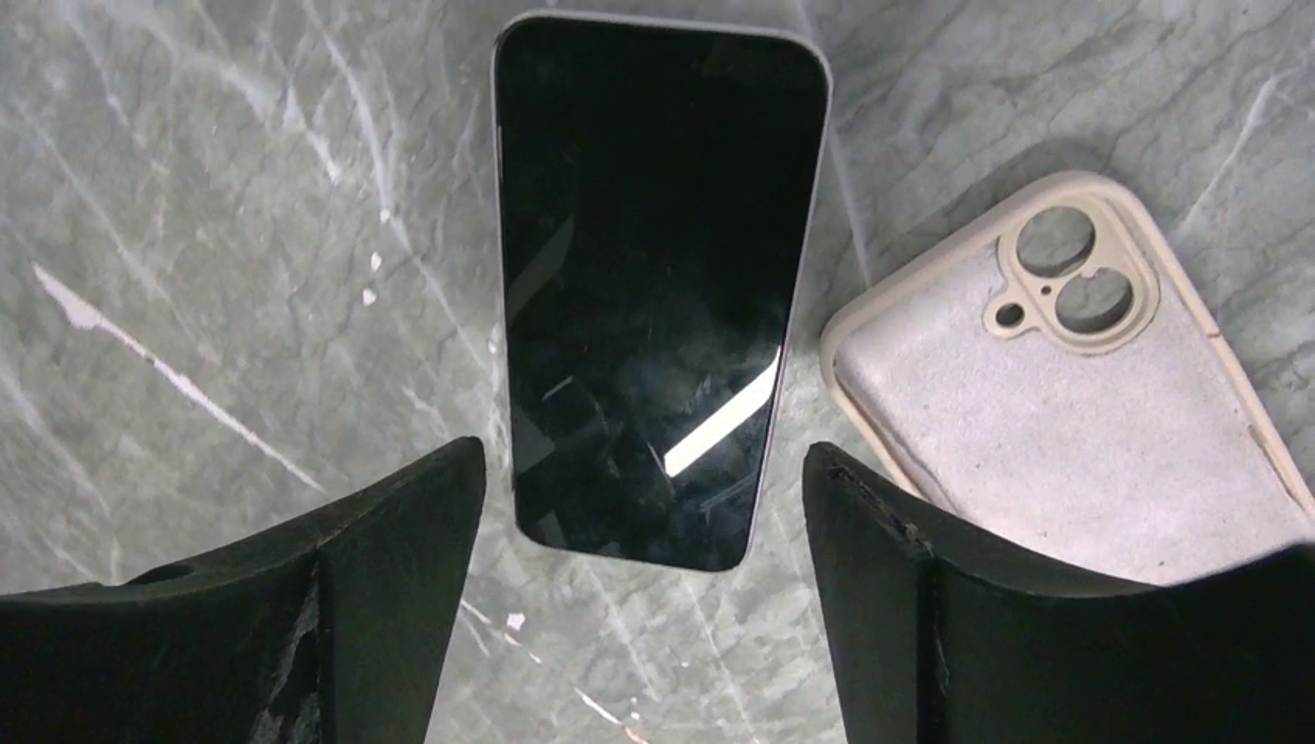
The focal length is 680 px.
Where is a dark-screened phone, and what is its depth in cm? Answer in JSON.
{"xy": [659, 295], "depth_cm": 16.2}
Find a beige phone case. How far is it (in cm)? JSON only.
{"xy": [1072, 419], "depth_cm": 17.1}
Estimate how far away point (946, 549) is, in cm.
8.3
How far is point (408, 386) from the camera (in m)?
0.19
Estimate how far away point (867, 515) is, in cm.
9.9
